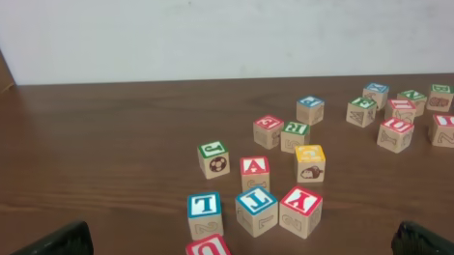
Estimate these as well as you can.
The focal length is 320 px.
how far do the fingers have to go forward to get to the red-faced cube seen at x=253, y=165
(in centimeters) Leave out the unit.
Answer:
21.5
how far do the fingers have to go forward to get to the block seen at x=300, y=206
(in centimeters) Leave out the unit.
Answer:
15.3
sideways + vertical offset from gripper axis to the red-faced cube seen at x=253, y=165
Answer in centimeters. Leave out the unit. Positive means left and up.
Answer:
(-1.5, -11.2)
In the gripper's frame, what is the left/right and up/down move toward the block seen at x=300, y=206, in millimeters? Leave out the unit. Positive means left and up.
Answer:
(-55, -115)
